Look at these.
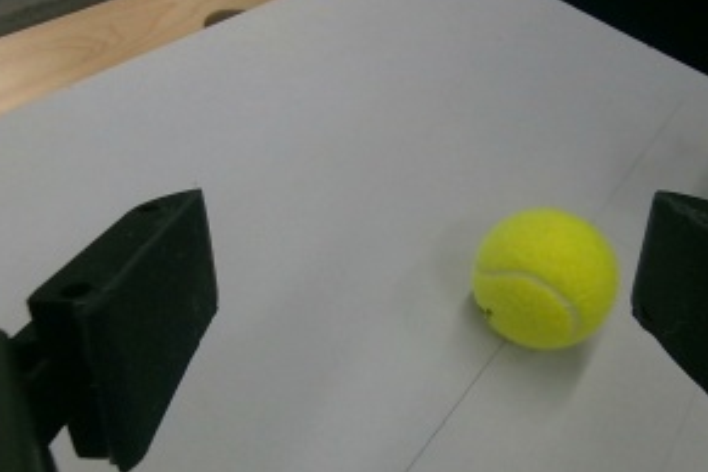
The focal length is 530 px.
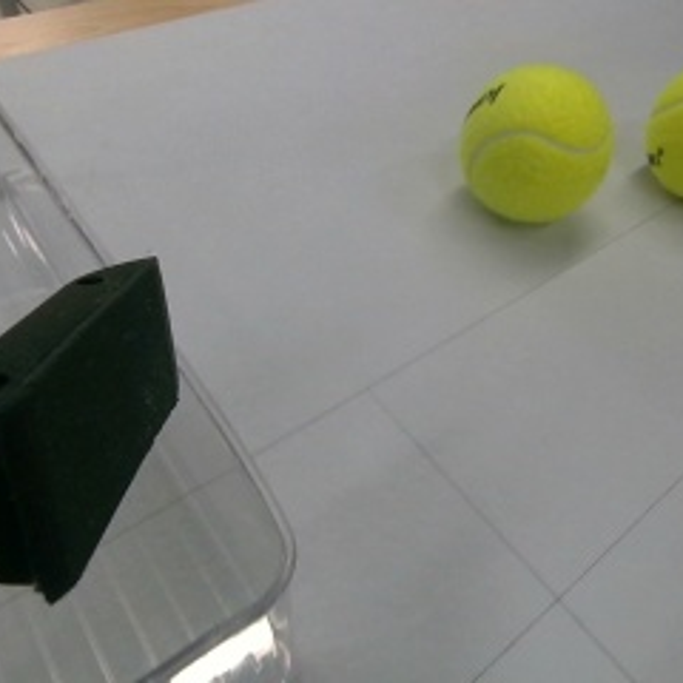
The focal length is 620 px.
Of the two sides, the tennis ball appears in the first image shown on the right.
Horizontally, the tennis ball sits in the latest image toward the right.
